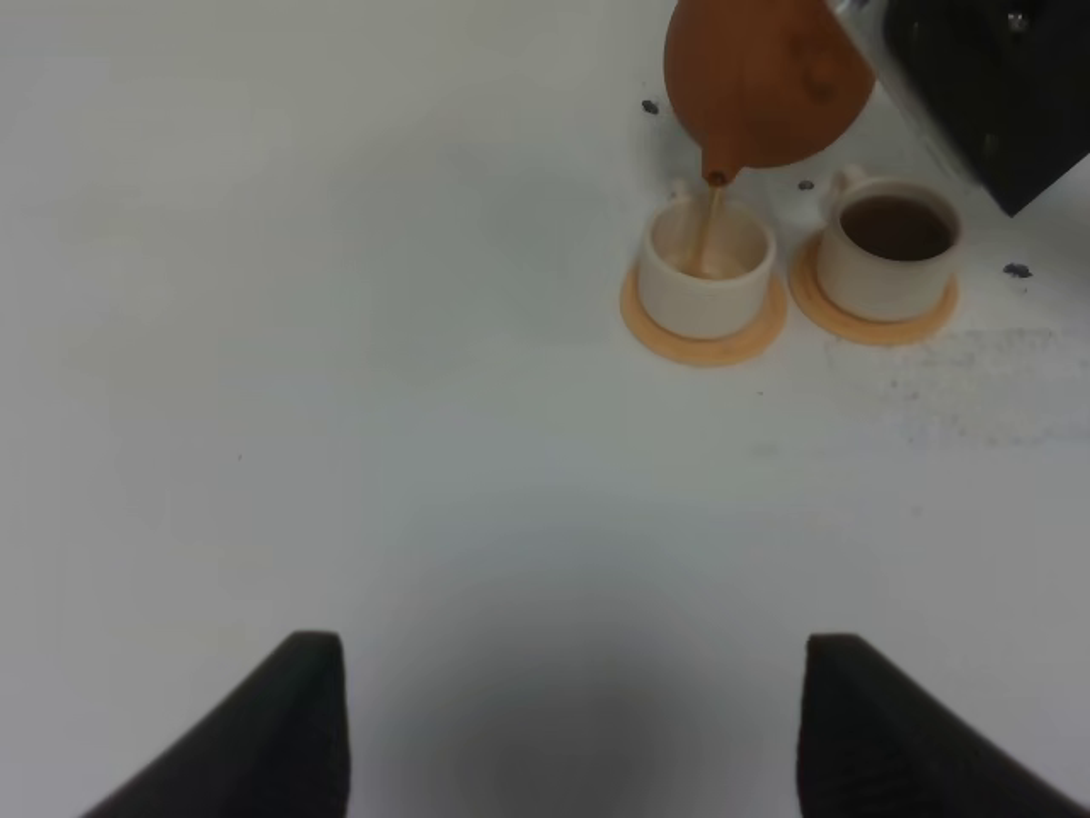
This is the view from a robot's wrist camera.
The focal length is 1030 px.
Query: How much distance separates the camera from the brown teapot?
(a) 8.0 centimeters (b) 17.0 centimeters (c) 36.1 centimeters
Result: (c)
Query: How wide must the gripper open to fit around the cup at (x=891, y=251)?
(a) 11.6 centimeters (b) 5.5 centimeters
Result: (b)
Query: Calculate the distance from the cup at (x=891, y=251) to the brown teapot at (x=767, y=77).
(a) 12.8 centimeters (b) 9.1 centimeters (c) 6.4 centimeters (d) 4.6 centimeters
Result: (a)
